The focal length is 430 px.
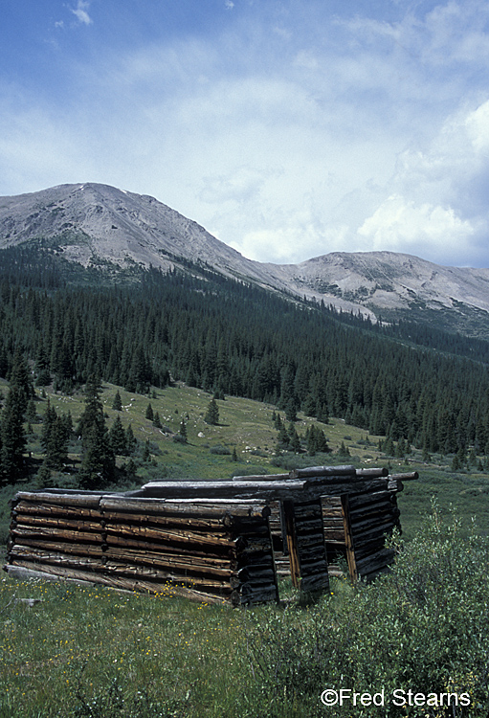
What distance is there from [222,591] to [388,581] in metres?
3.74

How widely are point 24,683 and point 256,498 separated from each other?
6.18m

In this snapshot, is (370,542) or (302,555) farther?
(370,542)

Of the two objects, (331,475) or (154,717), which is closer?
(154,717)

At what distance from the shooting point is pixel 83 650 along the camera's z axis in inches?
248

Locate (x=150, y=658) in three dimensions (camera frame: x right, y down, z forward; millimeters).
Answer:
(-1294, 4127, 5918)

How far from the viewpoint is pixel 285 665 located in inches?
184

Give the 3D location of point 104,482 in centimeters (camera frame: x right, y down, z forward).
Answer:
(-1107, 982, 3397)

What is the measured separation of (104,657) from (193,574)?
139 inches

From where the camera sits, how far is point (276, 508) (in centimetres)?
1292

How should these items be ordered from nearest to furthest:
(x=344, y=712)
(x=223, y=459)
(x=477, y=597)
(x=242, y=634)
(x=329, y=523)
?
(x=344, y=712), (x=477, y=597), (x=242, y=634), (x=329, y=523), (x=223, y=459)

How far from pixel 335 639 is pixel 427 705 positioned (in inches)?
40.2

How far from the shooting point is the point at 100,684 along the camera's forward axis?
201 inches

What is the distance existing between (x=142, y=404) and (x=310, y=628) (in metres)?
72.1

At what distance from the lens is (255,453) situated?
57125 millimetres

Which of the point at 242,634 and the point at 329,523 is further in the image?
the point at 329,523

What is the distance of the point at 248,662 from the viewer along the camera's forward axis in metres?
5.41

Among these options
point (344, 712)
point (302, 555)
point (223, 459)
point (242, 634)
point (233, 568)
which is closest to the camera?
point (344, 712)

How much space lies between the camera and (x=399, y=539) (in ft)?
22.7

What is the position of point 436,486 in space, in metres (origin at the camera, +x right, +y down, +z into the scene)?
(18.05, 11.99, 40.25)

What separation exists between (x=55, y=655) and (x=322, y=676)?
3.90 metres

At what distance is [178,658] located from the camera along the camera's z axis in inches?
236

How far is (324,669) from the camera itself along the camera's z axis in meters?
4.68
